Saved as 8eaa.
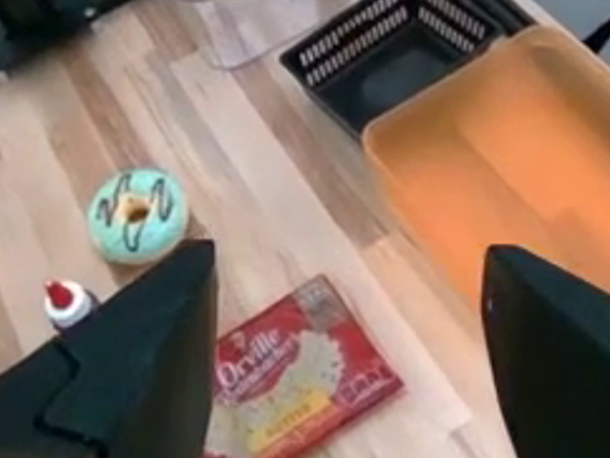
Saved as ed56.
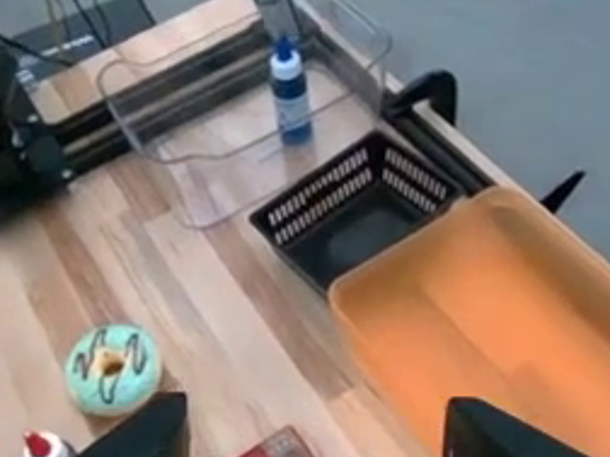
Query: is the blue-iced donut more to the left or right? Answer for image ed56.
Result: left
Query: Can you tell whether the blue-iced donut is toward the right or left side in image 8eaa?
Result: left
